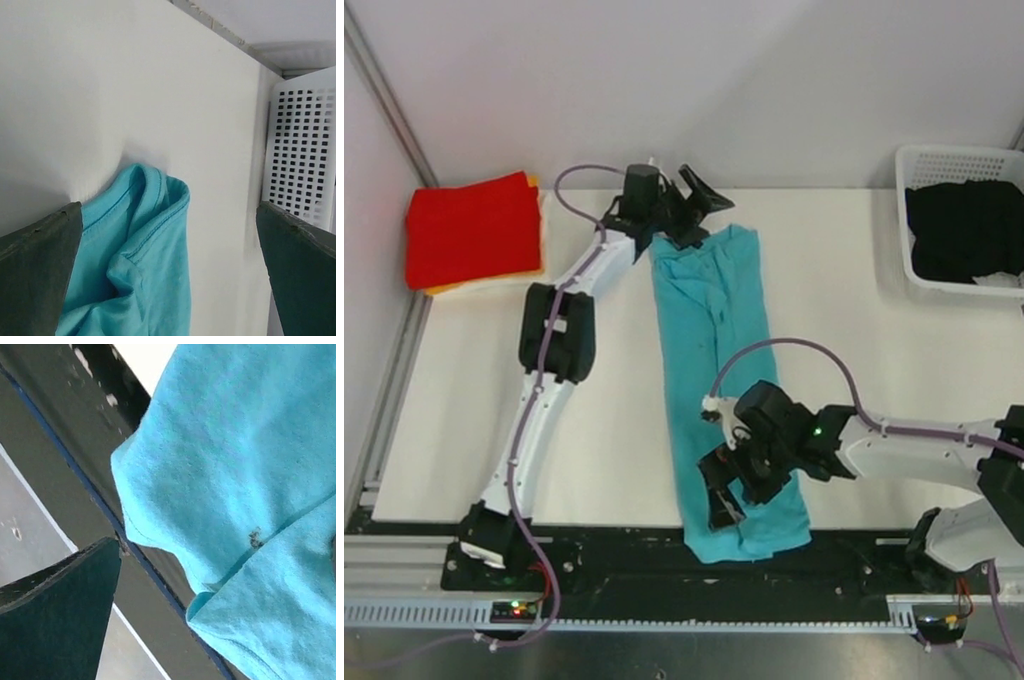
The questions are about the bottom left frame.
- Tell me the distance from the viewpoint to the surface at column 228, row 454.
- Maybe 15.2cm.
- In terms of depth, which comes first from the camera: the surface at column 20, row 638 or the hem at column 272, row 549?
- I'd say the surface at column 20, row 638.
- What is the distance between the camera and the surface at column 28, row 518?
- 30.7cm, roughly.
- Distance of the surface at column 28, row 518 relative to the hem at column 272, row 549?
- 21.7cm or so.
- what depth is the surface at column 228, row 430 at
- Around 14.9cm.
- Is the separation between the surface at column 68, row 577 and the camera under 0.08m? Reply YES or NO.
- NO
